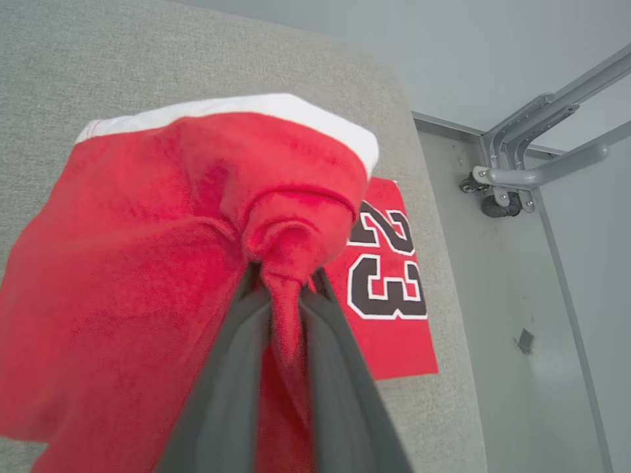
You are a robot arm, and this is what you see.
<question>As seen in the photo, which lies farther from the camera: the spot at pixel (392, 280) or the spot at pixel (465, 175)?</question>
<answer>The spot at pixel (465, 175)</answer>
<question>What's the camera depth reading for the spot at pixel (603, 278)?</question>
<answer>0.647m</answer>
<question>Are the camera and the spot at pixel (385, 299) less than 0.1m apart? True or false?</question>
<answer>False</answer>
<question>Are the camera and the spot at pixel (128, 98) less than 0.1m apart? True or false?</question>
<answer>False</answer>
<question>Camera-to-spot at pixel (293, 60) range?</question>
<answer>0.315m</answer>
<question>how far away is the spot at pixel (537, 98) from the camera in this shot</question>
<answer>0.766m</answer>
